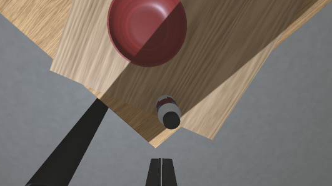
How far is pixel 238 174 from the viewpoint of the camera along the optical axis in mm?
1694

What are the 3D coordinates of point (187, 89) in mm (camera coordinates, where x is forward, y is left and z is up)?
(381, -48, 7)

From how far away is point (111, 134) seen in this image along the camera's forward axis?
4.563 ft

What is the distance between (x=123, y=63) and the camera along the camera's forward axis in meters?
0.347

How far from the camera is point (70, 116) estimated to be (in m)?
1.303

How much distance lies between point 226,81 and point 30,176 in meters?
1.825

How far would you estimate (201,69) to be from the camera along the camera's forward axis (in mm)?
372

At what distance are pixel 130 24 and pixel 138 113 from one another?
188 mm

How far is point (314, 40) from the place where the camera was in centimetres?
138.4

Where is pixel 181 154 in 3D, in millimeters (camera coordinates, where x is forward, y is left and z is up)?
(1537, -141, -568)

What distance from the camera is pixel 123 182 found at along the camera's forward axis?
154.6cm

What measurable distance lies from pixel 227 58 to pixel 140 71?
7.44 inches

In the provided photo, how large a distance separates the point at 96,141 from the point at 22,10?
4.164 feet

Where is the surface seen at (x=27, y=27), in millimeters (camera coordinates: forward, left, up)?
(307, 253, 120)

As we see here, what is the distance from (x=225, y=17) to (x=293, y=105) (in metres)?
1.585

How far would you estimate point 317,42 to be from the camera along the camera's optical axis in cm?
139.0

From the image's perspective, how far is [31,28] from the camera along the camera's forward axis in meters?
0.309

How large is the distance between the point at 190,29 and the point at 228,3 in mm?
87
